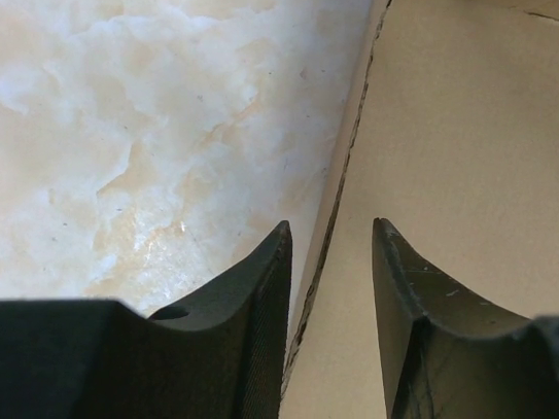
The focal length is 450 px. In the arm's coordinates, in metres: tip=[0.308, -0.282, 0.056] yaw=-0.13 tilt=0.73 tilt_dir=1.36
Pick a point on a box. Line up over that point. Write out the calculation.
Box: pixel (550, 143)
Where the gripper would land: (328, 205)
Gap right in the picture: about 0.095 m
Gap up in the picture: about 0.026 m
Picture right, in the arm's axes = (cos(yaw), sin(yaw)) = (cos(-0.13), sin(-0.13)) = (0.992, -0.130)
Picture up, in the arm's axes = (-sin(yaw), cos(yaw)) = (0.130, 0.992)
Move = gap right * picture right + gap up * picture up = 0.095 * (0.992, -0.130) + 0.026 * (0.130, 0.992) = (0.098, 0.013) m
Target = tip + move = (0.308, -0.282) + (0.098, 0.013) = (0.406, -0.269) m
Length of the move = sqrt(0.098^2 + 0.013^2) = 0.099 m
Lined up to begin with (within 0.02 m)? 0.099 >= 0.02, so no
